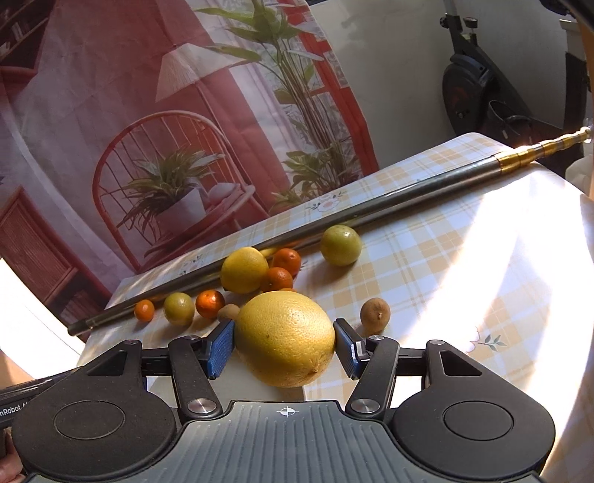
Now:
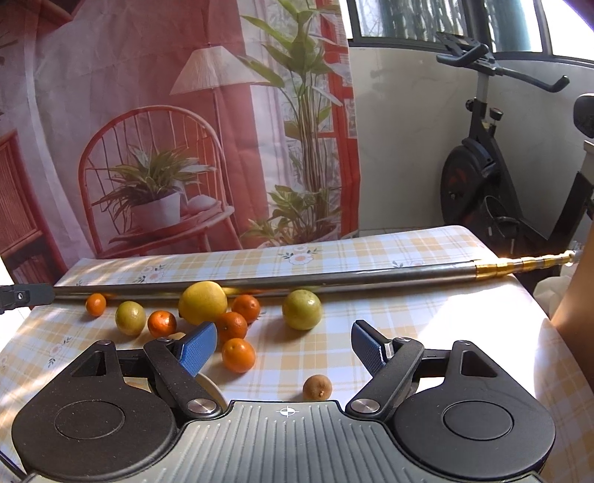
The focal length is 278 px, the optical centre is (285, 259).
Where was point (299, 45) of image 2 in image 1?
[261, 18]
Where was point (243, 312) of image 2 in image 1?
[285, 265]
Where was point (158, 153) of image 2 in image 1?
[164, 158]
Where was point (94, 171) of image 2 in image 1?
[109, 195]
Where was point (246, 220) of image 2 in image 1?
[270, 194]
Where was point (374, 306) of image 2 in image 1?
[411, 223]
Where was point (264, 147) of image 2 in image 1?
[263, 120]
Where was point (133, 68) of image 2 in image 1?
[112, 92]
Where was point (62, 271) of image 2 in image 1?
[107, 298]
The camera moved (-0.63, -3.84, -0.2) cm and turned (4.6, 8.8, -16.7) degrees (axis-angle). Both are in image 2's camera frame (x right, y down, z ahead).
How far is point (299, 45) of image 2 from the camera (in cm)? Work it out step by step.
Match in image 1: (261, 18)
Lens distortion: too large to triangulate
Depth ~ 66.5 cm
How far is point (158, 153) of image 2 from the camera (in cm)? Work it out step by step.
Match in image 1: (164, 158)
Lens distortion: too large to triangulate
Depth ~ 63.0 cm
